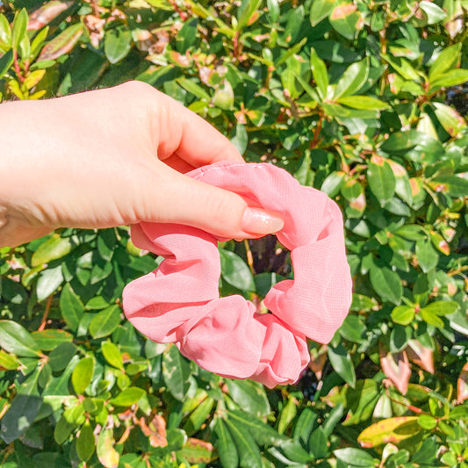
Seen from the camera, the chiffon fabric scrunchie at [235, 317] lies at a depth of 33.4 cm.
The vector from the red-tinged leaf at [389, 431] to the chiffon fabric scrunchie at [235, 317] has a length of 23.1 cm.
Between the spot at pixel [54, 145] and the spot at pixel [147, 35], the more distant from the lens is the spot at pixel [147, 35].
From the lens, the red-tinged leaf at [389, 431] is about 51.3 cm away.
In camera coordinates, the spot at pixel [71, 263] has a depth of 47.7 cm.
